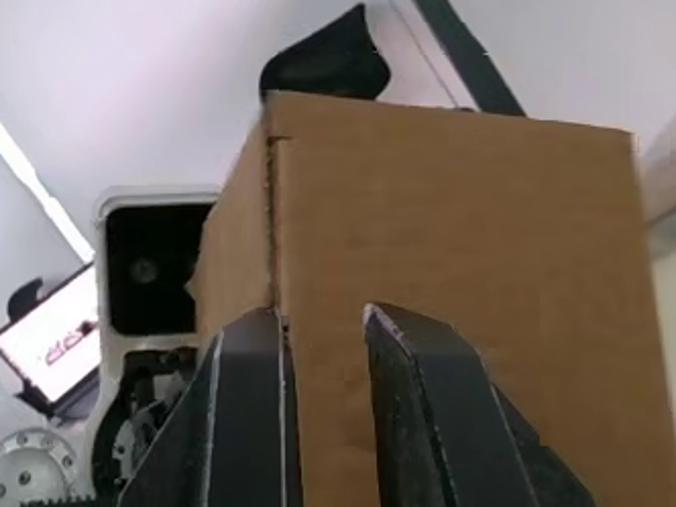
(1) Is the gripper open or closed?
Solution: The gripper is open, with a gap between its two fingers.
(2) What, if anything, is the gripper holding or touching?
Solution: Possibly the edge of a cardboard box
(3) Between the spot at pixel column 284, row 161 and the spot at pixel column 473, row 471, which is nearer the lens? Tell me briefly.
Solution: Looks like the spot at pixel column 473, row 471.
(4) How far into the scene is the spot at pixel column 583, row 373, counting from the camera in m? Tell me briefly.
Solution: Its depth is about 0.125m.
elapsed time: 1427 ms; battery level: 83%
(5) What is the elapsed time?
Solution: 1427 ms
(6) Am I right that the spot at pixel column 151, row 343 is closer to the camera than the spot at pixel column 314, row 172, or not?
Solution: nope
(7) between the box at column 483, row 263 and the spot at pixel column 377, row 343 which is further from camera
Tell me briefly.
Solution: The box at column 483, row 263.
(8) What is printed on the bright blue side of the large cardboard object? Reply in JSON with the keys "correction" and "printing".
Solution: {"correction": "The large cardboard object is brown, not bright blue.", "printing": "none visible"}
